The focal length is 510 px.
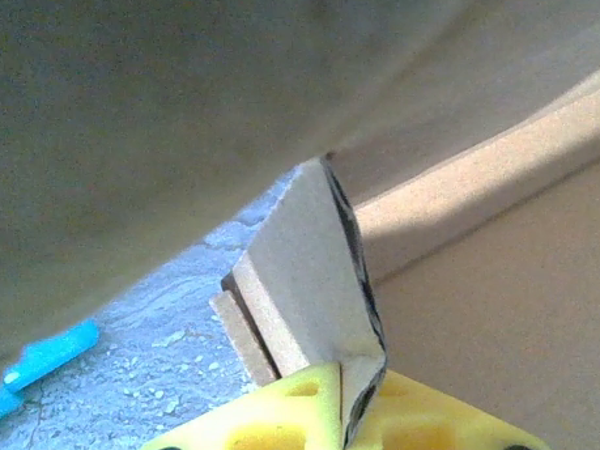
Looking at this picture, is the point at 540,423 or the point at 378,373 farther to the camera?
the point at 540,423

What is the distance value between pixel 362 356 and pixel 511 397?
6.39 inches

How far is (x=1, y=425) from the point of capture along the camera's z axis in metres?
0.219

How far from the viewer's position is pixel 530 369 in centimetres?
22.2

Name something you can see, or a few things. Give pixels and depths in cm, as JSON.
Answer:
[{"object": "box floor", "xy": [561, 344], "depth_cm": 22.8}]

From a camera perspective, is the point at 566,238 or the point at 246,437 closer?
the point at 246,437

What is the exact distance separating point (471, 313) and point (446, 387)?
3.8 cm

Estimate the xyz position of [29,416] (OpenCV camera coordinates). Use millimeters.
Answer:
(-111, 79, 221)

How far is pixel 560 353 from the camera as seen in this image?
22.6cm

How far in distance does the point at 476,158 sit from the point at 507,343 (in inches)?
3.34

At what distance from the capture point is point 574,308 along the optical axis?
0.237 meters

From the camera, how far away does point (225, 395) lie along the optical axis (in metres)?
0.222

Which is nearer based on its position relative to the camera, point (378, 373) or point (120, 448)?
point (378, 373)

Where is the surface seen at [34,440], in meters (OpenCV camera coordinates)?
(-0.106, 0.086, 0.216)

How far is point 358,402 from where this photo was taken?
0.241ft

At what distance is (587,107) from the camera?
0.242 metres

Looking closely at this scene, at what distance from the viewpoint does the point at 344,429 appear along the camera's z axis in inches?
2.67

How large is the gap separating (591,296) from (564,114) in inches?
3.50
